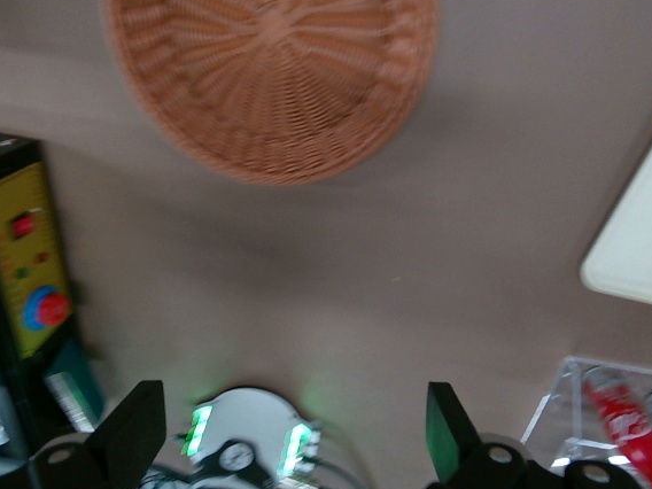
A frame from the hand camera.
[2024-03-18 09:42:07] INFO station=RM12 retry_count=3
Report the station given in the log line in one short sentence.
The station is RM12.

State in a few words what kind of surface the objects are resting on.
A plain greyish-brown surface

how far is the basket seen at (273, 63) from the red button seen at (53, 309) in real life
In centimetres, please. Digits only.
41.5

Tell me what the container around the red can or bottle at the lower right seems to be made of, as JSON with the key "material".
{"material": "clear plastic"}

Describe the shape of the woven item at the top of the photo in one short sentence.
It is round.

